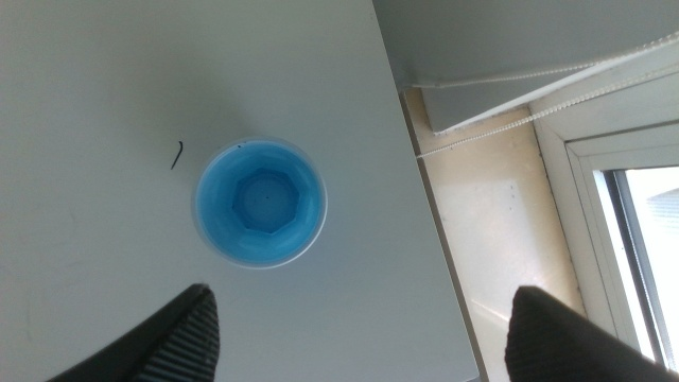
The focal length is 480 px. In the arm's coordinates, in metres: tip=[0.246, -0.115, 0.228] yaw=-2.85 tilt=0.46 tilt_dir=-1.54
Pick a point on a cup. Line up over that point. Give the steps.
Cup: at (260, 202)
Spot straight below the gripper: (307, 267)
Gap right in the image ≈ -0.034 m
Gap up in the image ≈ 0.047 m
Image right, in the arm's axes = (cos(yaw), sin(yaw)) = (cos(-2.85), sin(-2.85)) = (-0.958, -0.287)
Image up, in the arm's axes = (-sin(yaw), cos(yaw)) = (0.287, -0.958)
Move = gap right · image right + gap up · image up = -0.034 · (-0.958, -0.287) + 0.047 · (0.287, -0.958) = (0.046, -0.035) m
Goal = tip + move = (0.246, -0.115) + (0.046, -0.035) = (0.292, -0.150) m
Distance to move = √(0.046² + (-0.035)²) = 0.058 m
Lined up before the move (within 0.02 m)? 0.058 ≥ 0.02, so no
